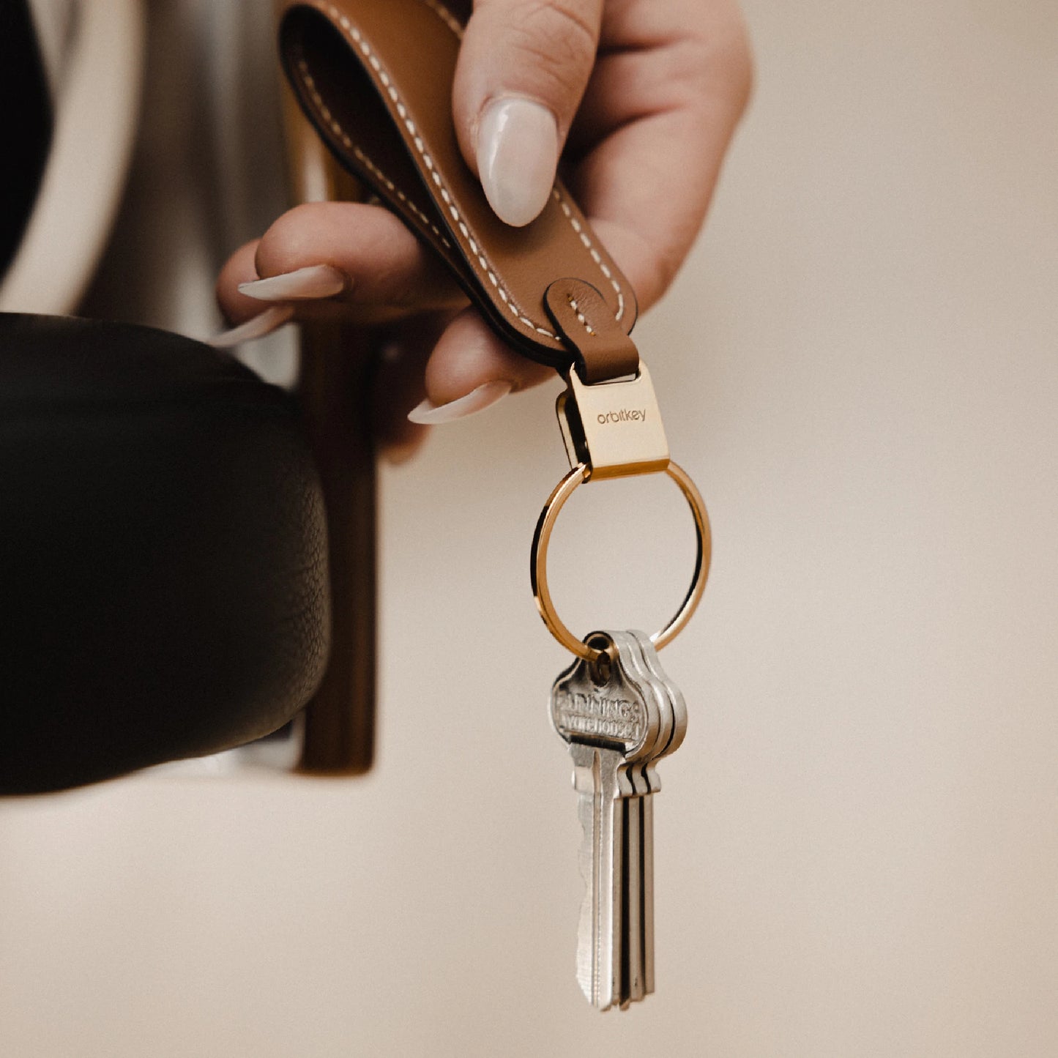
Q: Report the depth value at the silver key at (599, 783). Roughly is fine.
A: 226 mm
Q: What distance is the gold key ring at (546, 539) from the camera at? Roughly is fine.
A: 221 mm
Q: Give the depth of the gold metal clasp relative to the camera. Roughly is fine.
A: 220 mm
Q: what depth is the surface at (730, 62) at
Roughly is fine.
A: 305 mm
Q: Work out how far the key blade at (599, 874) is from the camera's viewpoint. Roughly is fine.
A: 224 mm
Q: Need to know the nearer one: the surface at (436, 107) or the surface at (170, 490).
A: the surface at (170, 490)
